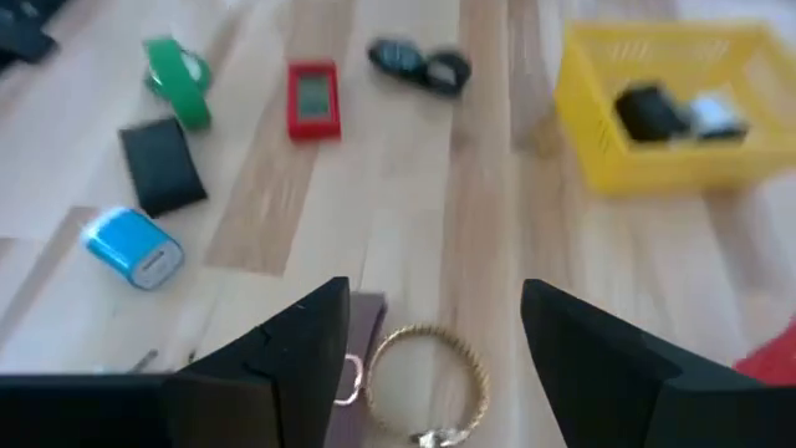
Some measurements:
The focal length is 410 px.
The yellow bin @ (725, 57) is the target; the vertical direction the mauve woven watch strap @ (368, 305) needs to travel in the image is up.
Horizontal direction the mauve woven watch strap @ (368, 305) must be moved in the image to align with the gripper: right.
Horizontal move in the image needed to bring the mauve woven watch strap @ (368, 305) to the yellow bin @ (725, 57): right.
